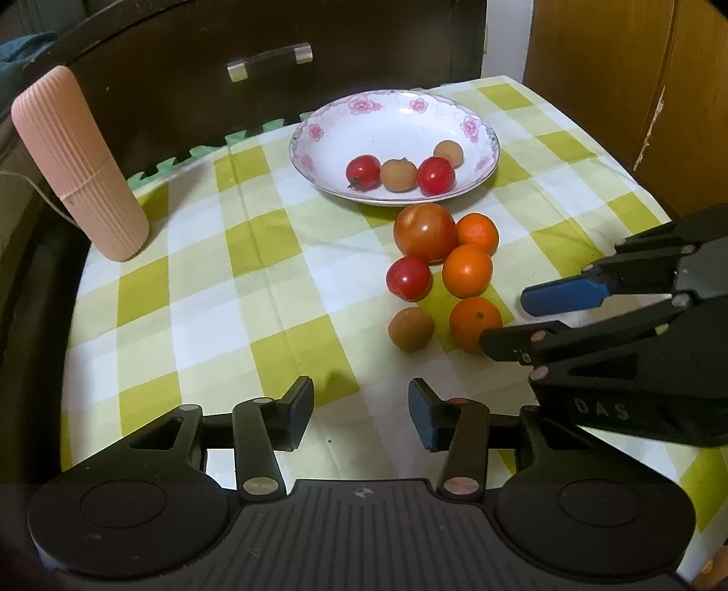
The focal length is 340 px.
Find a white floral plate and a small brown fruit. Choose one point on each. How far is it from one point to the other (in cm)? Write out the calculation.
White floral plate: pixel (382, 124), depth ≈ 31.9 cm
Small brown fruit: pixel (413, 325), depth ≈ 19.7 cm
Offset across the image ≈ 20.2 cm
Depth offset = 31.9 - 19.7 = 12.2 cm
Total distance = sqrt(offset across the image^2 + depth offset^2) = sqrt(20.2^2 + 12.2^2) = 23.6 cm
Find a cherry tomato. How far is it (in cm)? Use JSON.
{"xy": [436, 173], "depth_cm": 24.2}
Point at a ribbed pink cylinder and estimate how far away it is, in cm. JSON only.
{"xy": [89, 193], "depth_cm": 19.2}
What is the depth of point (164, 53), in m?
0.235
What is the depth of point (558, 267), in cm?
23.2
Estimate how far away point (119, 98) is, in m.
0.249
